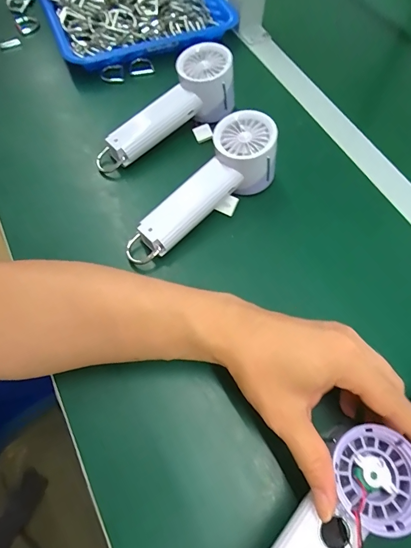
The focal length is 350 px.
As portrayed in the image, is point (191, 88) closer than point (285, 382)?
No

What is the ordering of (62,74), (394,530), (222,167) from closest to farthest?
(394,530) < (222,167) < (62,74)

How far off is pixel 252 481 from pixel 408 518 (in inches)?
4.31

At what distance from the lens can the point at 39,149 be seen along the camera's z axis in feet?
1.343

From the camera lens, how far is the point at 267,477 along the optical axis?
276mm

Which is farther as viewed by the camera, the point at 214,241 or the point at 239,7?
the point at 239,7

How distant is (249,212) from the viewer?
15.00 inches

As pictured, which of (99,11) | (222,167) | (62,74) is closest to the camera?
(222,167)

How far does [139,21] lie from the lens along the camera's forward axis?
484 millimetres

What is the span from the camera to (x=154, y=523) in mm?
307

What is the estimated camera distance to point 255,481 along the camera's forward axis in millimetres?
278

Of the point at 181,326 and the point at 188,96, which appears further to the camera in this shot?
the point at 188,96

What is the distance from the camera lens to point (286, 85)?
45.4 cm

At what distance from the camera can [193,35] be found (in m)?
0.479

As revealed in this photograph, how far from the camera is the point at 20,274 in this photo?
28.0cm

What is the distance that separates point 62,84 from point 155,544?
24.36 inches

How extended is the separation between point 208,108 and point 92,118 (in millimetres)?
148

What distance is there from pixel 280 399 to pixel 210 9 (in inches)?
22.47

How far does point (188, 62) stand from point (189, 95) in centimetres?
3.6

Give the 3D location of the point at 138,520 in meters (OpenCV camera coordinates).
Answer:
(-0.060, 0.221, 0.311)

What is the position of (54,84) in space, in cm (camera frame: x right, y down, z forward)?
(-23.6, -29.5, 54.1)

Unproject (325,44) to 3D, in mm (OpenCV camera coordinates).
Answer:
(276, -531, 799)
